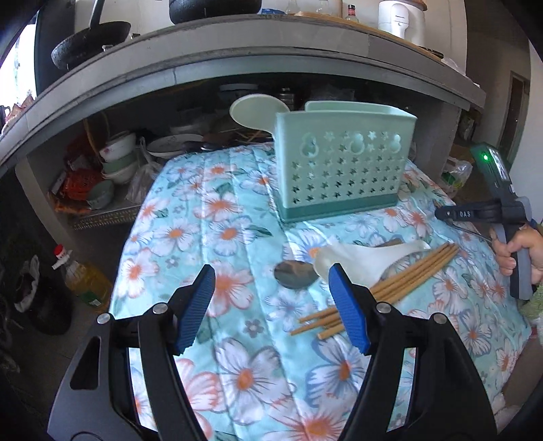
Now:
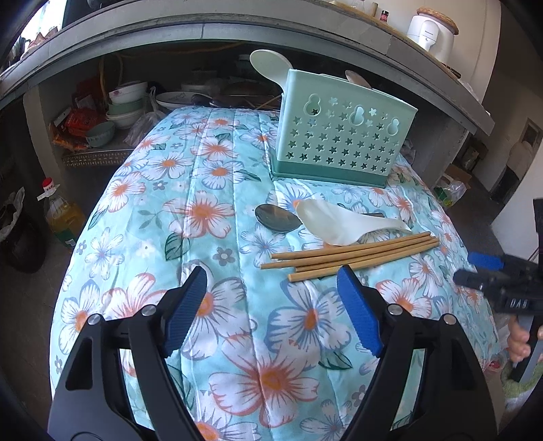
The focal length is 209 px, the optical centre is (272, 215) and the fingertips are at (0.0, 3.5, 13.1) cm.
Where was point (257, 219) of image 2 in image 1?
[278, 282]
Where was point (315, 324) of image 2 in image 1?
[349, 373]
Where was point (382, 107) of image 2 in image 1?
[380, 126]
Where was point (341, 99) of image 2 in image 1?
[337, 131]
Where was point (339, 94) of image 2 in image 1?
[334, 126]
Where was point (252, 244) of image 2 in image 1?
[277, 309]
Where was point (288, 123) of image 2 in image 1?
[288, 170]
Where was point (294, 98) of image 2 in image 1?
[288, 142]
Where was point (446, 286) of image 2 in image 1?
[471, 295]
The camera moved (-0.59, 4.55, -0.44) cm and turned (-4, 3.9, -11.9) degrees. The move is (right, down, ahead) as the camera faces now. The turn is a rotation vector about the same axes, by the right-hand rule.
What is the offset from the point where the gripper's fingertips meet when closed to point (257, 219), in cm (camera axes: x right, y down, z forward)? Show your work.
Match in image 1: (278, 282)
Lens distortion: small
With the camera's turn undone = (278, 282) rotated by (4, -3.9, 11.9) degrees = (252, 265)
Shift in y = 265 - 219 = 46 px
Pixels from centre = 265 - 215 = 50 px
Depth = (focal length * move down - pixels from centre * move ahead) / shift = (209 * 4.55 - 50 * (-0.44)) / 46 = (950.95 - (-22)) / 46 = 972.95 / 46 = 21.2 cm
Right of the camera = (x - centre x) * depth / focal length = (257 - 272) * 21.2 / 209 = -1.5 cm
Down from the camera = (y - centre y) * depth / focal length = (219 - 215) * 21.2 / 209 = 0.4 cm
From the fingertips = (right, down, depth) - fingertips = (-1.5, 0.4, 21.2) - (0.0, 3.5, 13.1) = (-1.5, -3.1, 8.1) cm
Between the fingers? no
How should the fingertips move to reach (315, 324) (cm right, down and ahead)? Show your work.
Match in image 1: (349, 373)
Lens distortion: too large to triangulate
Depth by eye: about 14.0 cm
Right of the camera: about 3.2 cm
Down from the camera: about 8.2 cm
From the fingertips = (right, down, depth) - fingertips = (3.2, 8.2, 14.0) - (0.0, 3.5, 13.1) = (3.2, 4.7, 0.9) cm
Between the fingers? no
